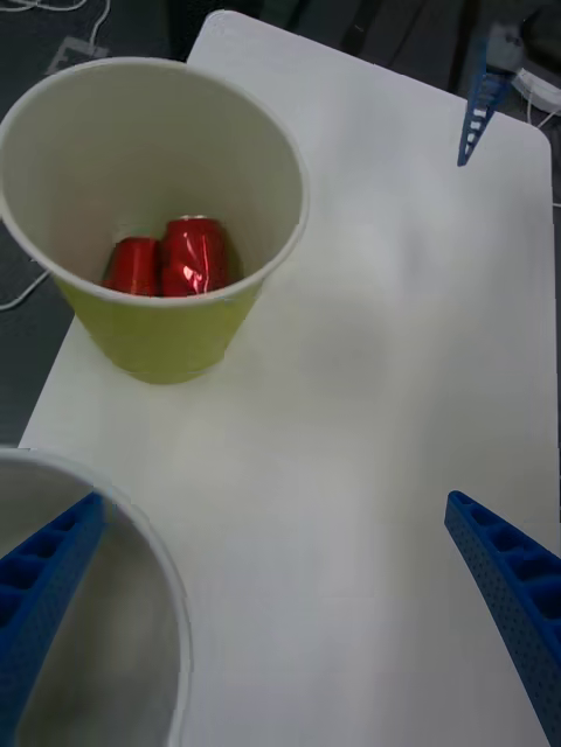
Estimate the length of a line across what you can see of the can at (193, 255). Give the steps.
Real size ≈ 6.3 cm
Endpoints: (160, 257), (225, 254)
Apparent size = √((225 − 160)² + (257 − 254)²) = 65 px
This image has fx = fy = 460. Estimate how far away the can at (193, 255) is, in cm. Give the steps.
Depth = focal length × real size / apparent size = 460 × 6.3 / 65 = 44.6 cm
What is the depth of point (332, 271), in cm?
60.2
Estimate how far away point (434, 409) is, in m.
0.564
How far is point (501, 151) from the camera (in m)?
0.763
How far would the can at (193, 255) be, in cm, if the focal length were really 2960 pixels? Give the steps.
Depth = focal length × real size / apparent size = 2960 × 6.3 / 65 = 286.9 cm
